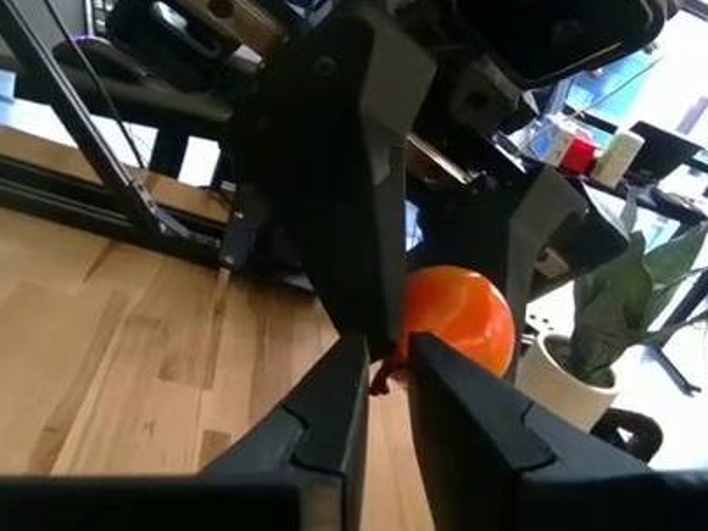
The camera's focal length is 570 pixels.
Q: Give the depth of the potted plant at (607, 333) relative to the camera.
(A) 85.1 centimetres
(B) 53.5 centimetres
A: (B)
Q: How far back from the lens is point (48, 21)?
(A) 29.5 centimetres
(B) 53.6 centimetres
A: (B)
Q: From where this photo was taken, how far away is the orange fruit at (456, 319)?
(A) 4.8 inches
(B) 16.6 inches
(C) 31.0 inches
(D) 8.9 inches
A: (A)
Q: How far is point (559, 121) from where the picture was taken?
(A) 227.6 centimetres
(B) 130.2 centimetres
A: (A)
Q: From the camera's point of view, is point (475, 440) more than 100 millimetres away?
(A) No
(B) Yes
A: (A)
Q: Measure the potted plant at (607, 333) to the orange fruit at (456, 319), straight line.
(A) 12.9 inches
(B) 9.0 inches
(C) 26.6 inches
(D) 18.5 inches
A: (D)
